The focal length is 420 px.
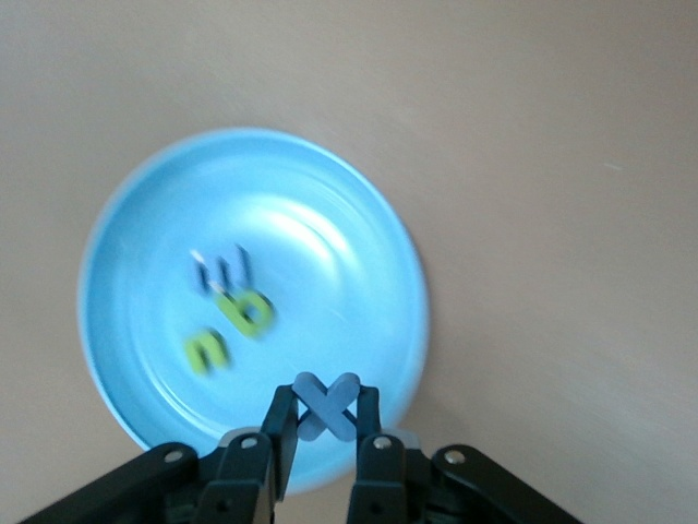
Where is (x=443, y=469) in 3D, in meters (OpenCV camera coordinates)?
(0.023, 0.051, 0.106)

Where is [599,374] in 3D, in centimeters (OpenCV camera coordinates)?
(13.3, 5.8, 22.5)

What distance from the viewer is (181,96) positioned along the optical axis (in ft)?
0.85

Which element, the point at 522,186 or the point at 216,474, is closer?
the point at 216,474

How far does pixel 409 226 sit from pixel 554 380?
11.5 centimetres

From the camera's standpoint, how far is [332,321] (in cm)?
24.1

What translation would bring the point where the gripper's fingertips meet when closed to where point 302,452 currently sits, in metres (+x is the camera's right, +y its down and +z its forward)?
(-0.018, 0.043, 0.074)

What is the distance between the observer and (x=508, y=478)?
0.10 metres

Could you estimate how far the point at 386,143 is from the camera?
0.24 meters

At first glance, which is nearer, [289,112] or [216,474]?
[216,474]

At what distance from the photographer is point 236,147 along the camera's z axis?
23.2 cm

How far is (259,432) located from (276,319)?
0.413 feet

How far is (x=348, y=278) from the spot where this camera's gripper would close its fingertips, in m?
0.09

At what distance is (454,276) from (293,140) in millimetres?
114

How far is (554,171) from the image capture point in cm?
22.6

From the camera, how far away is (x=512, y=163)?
23.0cm

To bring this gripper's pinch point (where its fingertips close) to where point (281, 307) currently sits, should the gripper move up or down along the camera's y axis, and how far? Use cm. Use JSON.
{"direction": "up", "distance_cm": 3.9}

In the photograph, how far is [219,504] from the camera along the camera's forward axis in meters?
0.09

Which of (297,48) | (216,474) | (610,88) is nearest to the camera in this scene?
(216,474)

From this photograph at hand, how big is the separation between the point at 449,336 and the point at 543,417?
67 millimetres

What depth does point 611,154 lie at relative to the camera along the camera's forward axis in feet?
0.73

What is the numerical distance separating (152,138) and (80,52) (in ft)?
0.25

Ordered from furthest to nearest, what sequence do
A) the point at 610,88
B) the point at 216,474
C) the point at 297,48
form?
the point at 297,48 → the point at 610,88 → the point at 216,474

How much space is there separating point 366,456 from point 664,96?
23.5 cm

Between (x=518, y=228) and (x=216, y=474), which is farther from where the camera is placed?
(x=518, y=228)

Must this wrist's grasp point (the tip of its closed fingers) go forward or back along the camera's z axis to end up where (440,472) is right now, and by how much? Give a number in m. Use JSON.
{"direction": "back", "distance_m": 0.058}

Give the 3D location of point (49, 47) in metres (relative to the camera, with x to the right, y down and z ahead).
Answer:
(-0.195, -0.141, 0.271)
